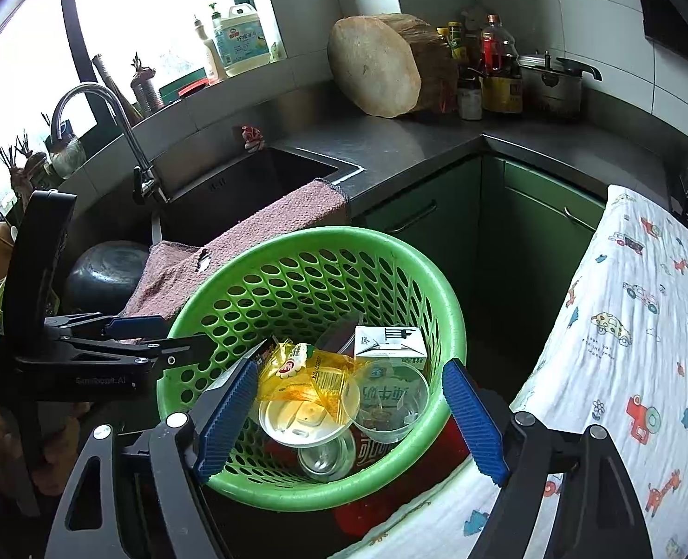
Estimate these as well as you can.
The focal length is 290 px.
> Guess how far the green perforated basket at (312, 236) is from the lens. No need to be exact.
Relative to the camera, the green perforated basket at (312, 236) sits at a depth of 306 millimeters.
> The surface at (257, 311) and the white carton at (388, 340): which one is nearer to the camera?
Comparing how far the surface at (257, 311) and the white carton at (388, 340) are from the camera, the nearer is the white carton at (388, 340).
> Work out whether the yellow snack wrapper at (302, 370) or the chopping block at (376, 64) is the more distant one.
Comparing the yellow snack wrapper at (302, 370) with the chopping block at (376, 64), the object at greater depth is the chopping block.
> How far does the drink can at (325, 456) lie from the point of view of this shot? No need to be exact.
The distance between the lens and the drink can at (325, 456) is 209 millimeters.
